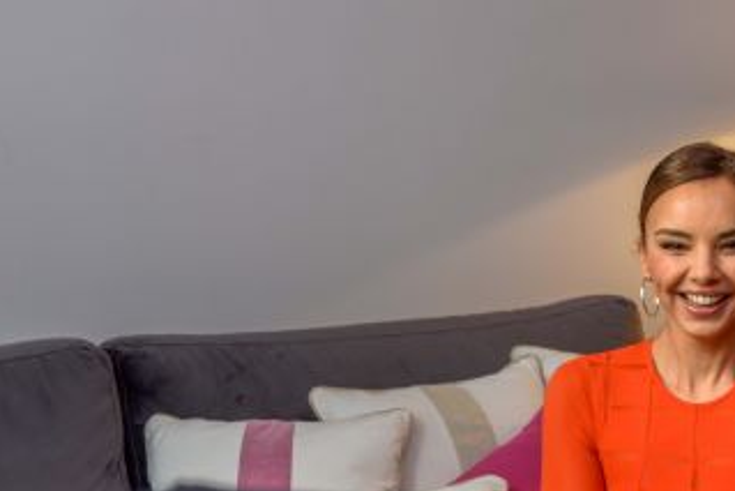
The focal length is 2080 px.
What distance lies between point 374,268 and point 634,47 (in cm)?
68

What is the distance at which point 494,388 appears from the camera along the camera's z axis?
10.1ft

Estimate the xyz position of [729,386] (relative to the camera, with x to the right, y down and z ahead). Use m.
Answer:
(0.43, 0.17, 2.45)

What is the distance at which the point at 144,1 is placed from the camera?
3.28 meters

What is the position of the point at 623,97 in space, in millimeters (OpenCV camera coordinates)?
(467, -269, 3800)

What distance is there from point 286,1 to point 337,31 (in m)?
0.11

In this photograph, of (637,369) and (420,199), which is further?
(420,199)

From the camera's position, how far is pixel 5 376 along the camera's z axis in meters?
2.85

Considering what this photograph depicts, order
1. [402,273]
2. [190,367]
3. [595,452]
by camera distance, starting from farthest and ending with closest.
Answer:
[402,273] > [190,367] > [595,452]

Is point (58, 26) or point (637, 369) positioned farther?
point (58, 26)

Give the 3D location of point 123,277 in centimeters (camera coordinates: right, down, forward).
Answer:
(-39, 5, 329)

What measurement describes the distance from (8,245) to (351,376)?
0.56m

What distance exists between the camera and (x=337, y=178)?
138 inches

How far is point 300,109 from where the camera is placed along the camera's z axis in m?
3.45

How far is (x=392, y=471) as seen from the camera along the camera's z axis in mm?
2888

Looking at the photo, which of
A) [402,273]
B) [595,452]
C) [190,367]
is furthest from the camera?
[402,273]

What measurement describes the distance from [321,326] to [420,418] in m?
0.51

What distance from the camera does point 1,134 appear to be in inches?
124

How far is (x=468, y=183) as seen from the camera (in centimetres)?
363

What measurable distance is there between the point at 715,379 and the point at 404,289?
46.1 inches

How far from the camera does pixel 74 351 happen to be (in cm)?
292

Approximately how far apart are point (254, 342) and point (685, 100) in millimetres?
1157
